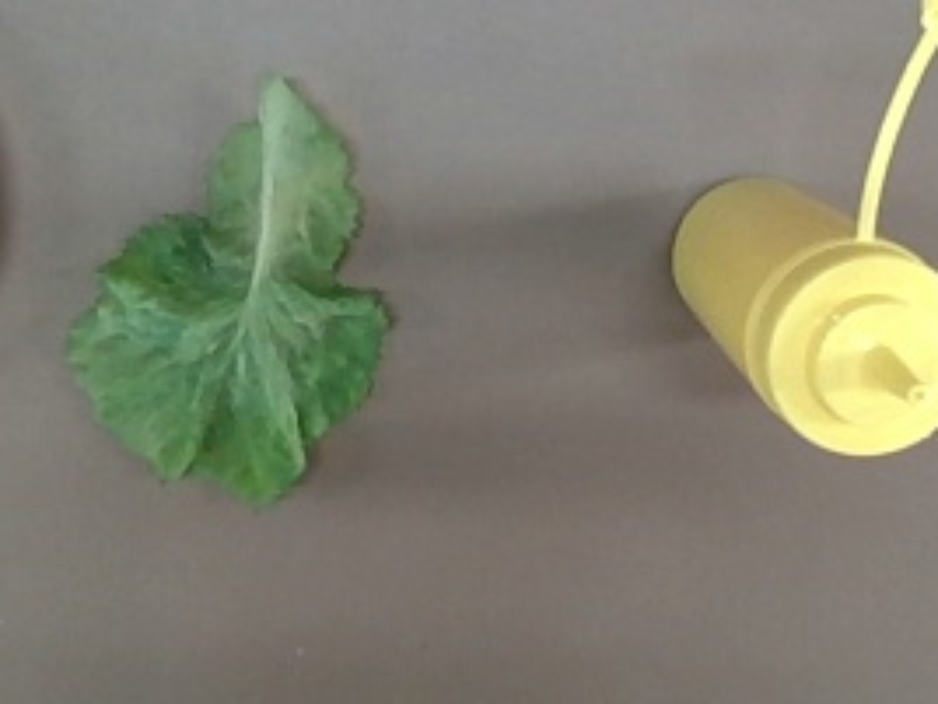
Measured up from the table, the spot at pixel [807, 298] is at 16.2 centimetres.
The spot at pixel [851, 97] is 0.0 centimetres above the table.
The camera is 54.5 centimetres above the table.
